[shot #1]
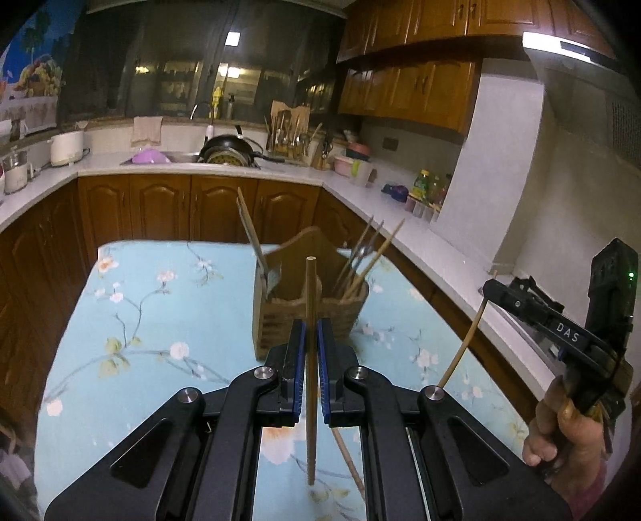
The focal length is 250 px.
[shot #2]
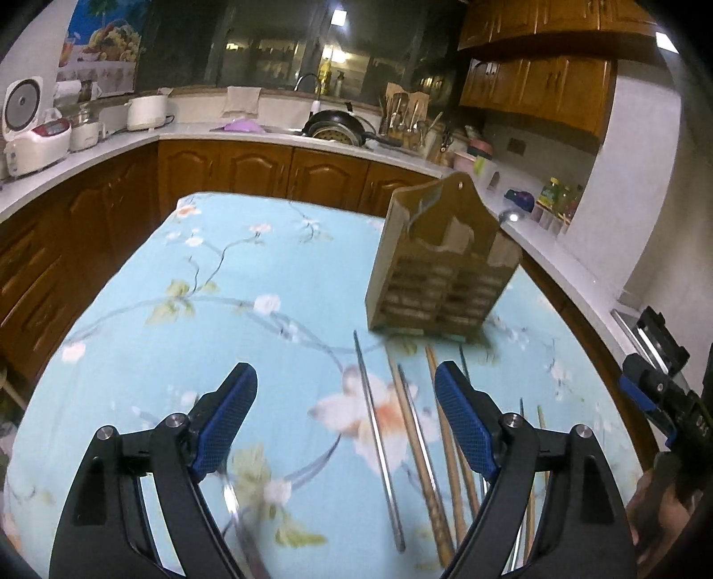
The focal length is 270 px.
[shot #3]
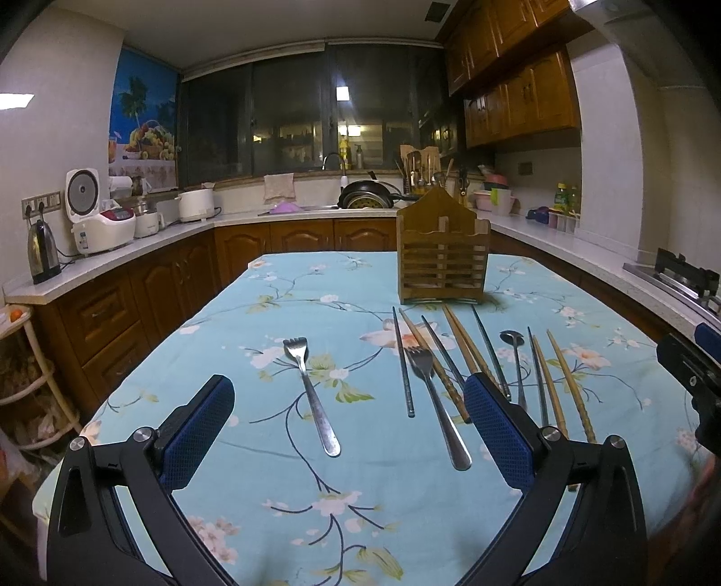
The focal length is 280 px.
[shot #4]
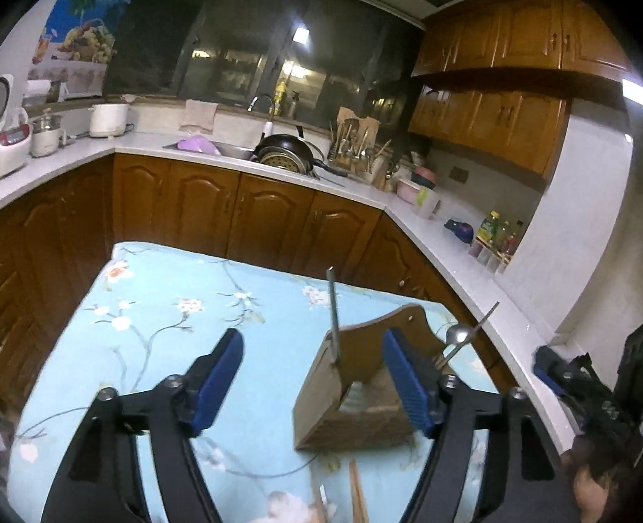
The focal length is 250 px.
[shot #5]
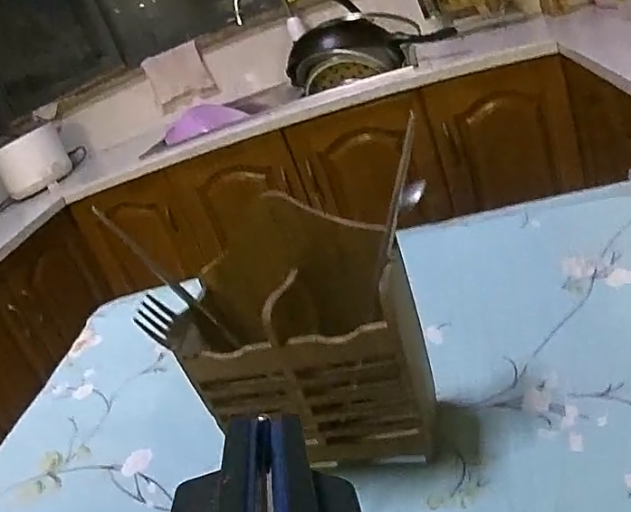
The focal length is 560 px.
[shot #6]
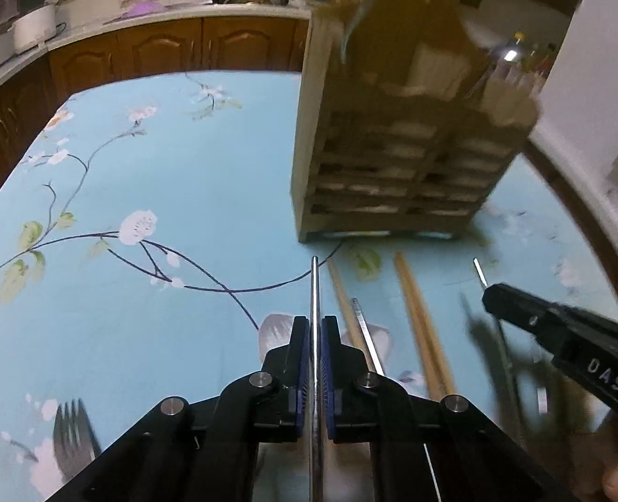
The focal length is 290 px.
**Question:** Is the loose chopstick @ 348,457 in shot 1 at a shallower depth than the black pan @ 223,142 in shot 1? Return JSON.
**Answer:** {"result": true}

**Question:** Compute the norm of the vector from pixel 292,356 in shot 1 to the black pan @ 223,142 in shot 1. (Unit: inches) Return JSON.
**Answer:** {"result_in": 54.1}

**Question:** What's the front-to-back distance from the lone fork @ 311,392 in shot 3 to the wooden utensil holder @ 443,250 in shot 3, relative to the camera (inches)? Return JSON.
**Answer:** {"result_in": 5.9}

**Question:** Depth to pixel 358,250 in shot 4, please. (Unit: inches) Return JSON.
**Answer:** {"result_in": 53.4}

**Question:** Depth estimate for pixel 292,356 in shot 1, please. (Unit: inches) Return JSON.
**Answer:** {"result_in": 3.3}

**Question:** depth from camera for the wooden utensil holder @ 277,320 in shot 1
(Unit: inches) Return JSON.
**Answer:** {"result_in": 12.1}

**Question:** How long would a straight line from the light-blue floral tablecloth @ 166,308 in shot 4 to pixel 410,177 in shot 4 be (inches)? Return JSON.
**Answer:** {"result_in": 65.7}

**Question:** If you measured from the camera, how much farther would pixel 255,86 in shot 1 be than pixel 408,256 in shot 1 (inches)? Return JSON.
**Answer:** {"result_in": 29.5}

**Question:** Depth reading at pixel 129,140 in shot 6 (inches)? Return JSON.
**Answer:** {"result_in": 9.5}

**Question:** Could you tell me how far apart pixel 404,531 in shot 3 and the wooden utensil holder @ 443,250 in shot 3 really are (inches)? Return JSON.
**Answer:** {"result_in": 14.5}

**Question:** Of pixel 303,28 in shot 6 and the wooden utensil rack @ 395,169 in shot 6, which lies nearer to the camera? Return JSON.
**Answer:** {"result": "wooden utensil rack @ 395,169 in shot 6"}

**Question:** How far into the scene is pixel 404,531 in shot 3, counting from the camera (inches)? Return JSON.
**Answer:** {"result_in": 4.7}

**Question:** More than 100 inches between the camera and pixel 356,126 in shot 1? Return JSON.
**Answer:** {"result": false}

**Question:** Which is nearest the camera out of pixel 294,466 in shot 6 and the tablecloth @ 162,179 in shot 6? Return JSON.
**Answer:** {"result": "pixel 294,466 in shot 6"}

